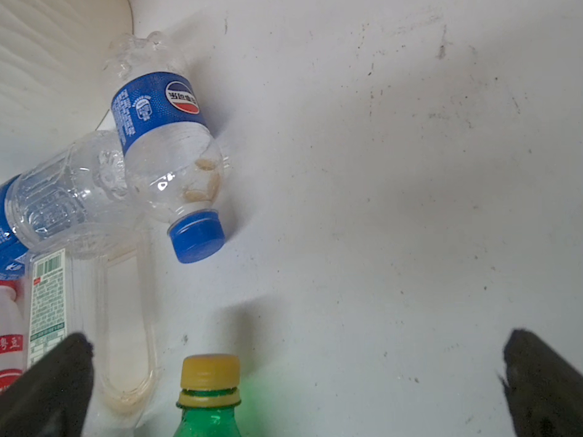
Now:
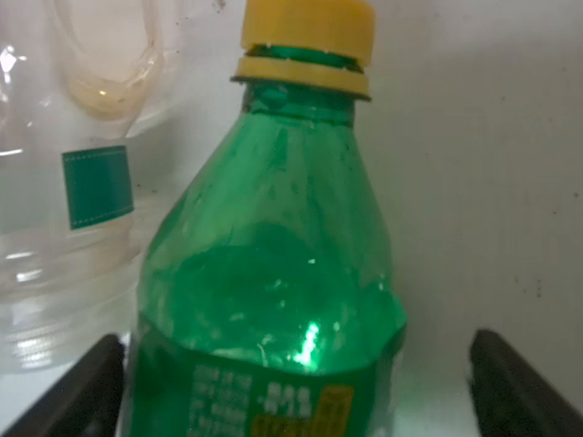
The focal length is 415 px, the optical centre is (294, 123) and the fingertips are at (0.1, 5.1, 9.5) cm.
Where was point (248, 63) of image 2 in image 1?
[182, 398]
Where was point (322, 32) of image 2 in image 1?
[215, 380]
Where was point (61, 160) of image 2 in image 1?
out of view
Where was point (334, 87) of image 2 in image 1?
[223, 404]
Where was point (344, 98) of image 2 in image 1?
[229, 407]
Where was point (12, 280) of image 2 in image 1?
out of view
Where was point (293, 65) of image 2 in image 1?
[199, 399]
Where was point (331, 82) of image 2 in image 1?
[221, 403]
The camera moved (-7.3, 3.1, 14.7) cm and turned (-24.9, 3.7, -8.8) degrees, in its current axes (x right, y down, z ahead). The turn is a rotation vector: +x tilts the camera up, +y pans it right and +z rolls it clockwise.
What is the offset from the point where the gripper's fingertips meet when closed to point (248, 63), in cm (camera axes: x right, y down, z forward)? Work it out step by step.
Match in image 1: (182, 398)
Lens distortion: small, but non-square pixels can throw off triangulation
Depth by eye ≈ 8.9 cm
Right of the camera = (x - centre x) · depth / focal length = (248 - 294) · 8.9 / 415 = -1.0 cm
Down from the camera = (y - centre y) · depth / focal length = (63 - 123) · 8.9 / 415 = -1.3 cm
From the fingertips = (right, down, depth) - fingertips = (-1.0, -1.3, 8.9) - (0.1, 5.1, 9.5) = (-1.1, -6.4, -0.6) cm
Is that point where the fingertips would close? no
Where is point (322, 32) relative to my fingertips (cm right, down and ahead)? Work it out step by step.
Match in image 1: (215, 380)
Lens distortion: small
With the camera's turn undone = (215, 380) rotated by (24.9, -3.7, 8.8) degrees = (179, 161)
Parallax in x = 179 - 322 = -143 px
Pixels from centre = 179 - 294 = -115 px
Depth = (focal length · move right - pixels from centre · move ahead) / parallax = (415 · (-7.3) - (-115) · 14.7) / (-143) = (-3029.5 - (-1690.5)) / (-143) = -1339 / (-143) = 9.4 cm
Right of the camera ≈ 0.6 cm
Down from the camera ≈ -1.9 cm
From the fingertips = (right, down, depth) - fingertips = (0.6, -1.9, 9.4) - (0.1, 5.1, 9.5) = (0.5, -7.0, -0.1) cm
Is that point where the fingertips would close? no
